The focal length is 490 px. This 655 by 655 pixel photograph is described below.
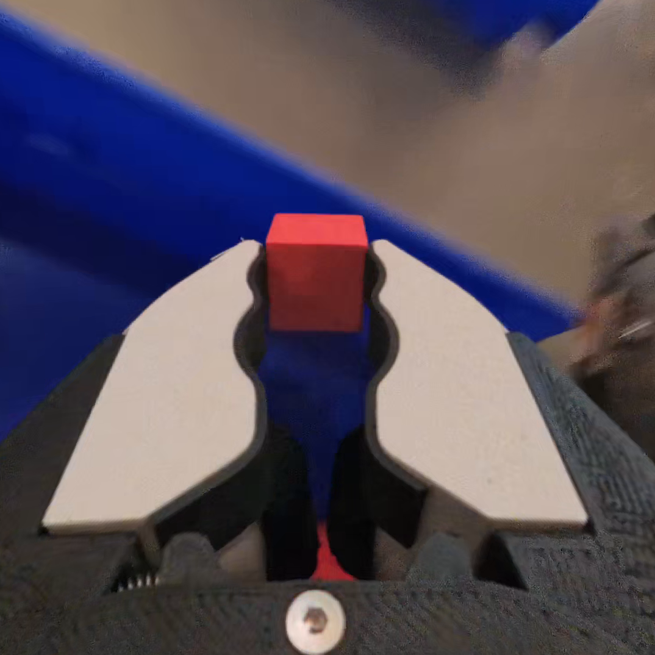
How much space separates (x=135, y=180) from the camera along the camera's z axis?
0.17 m

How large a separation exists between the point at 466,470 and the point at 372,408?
0.02 m

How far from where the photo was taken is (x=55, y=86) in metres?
0.13

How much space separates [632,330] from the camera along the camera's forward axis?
16.37 inches

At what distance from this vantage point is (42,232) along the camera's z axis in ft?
0.67

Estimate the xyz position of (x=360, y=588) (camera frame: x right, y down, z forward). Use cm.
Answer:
(0.4, 2.7, 5.5)

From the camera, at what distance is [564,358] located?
1.038 ft

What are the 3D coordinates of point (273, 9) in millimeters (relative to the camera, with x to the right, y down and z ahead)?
(-29, -173, 250)

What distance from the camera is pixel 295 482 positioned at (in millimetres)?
239

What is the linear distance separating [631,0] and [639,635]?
46.6 cm

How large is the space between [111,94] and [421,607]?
139mm

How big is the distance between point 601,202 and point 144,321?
342 millimetres

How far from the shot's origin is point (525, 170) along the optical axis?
313 millimetres

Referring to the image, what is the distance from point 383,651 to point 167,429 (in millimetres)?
42

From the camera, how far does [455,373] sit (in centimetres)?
8.6

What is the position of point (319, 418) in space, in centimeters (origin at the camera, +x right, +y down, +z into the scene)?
(-0.4, 4.3, 24.8)

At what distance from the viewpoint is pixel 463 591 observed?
0.06 m
